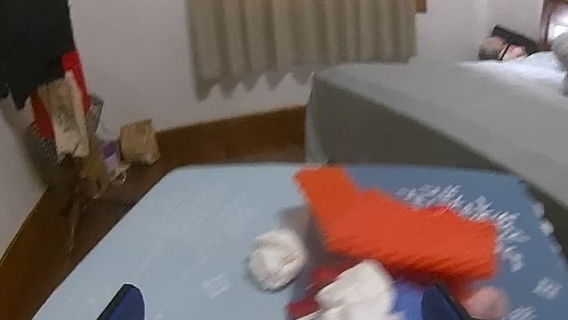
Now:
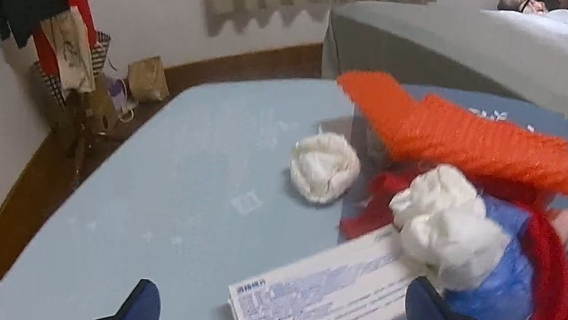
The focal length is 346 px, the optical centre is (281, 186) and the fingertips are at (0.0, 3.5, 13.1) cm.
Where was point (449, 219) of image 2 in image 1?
[352, 312]
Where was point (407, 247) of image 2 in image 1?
out of view
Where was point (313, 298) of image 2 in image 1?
out of view
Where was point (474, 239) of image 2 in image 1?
out of view
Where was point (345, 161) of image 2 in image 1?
[293, 254]
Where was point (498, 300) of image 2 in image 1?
out of view
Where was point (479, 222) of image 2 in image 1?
[378, 314]
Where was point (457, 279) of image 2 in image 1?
out of view
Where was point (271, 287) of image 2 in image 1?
out of view
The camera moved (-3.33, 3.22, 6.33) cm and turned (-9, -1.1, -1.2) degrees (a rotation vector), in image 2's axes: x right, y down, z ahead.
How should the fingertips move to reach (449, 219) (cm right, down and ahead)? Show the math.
Match in image 1: (352, 312)
Lens distortion: too large to triangulate
Depth by eye ≈ 15.0 cm
Right of the camera ≈ 8.0 cm
Down from the camera ≈ 1.6 cm
Offset = (right, down, depth) − fingertips = (8.0, 1.6, 15.0) − (0.0, 3.5, 13.1) = (8.0, -1.9, 1.9) cm
Would closing now pinch that exact spot? no
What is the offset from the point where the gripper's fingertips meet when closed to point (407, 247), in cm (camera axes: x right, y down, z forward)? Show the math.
Match in image 1: out of view, so can't triangulate
Depth by eye ≈ 16.7 cm
Right of the camera ≈ 6.5 cm
Down from the camera ≈ 3.2 cm
Offset = (right, down, depth) − fingertips = (6.5, 3.2, 16.7) − (0.0, 3.5, 13.1) = (6.5, -0.3, 3.6) cm
Would closing now pinch that exact spot? no
